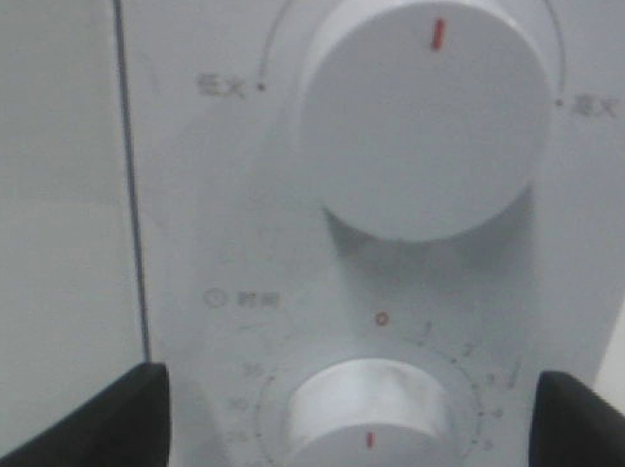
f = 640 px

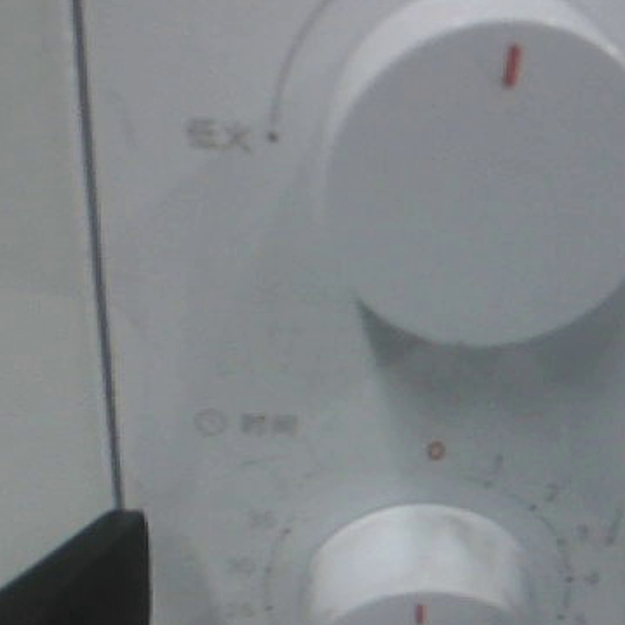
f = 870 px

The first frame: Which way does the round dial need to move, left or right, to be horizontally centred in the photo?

left

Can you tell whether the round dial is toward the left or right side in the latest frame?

right

